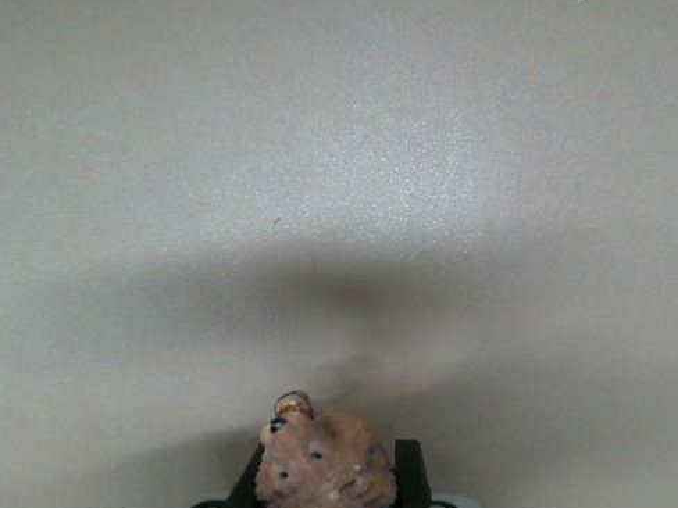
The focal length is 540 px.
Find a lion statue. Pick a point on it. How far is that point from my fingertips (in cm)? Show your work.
Where the fingertips would meet: pixel (337, 471), depth: about 16.4 cm
Lion statue: pixel (329, 469), depth: about 12.5 cm
Ahead = object depth - fingertip depth = 12.5 - 16.4 = -3.9 cm
Right of the fingertips: about 0.1 cm
Down from the fingertips: about -1.5 cm
Straight-line distance = sqrt(ahead^2 + right^2 + down^2) = sqrt((-3.9)^2 + 0.1^2 + (-1.5)^2) = 4.2 cm
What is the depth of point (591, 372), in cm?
18.0
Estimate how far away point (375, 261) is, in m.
0.176
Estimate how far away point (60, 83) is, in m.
0.170
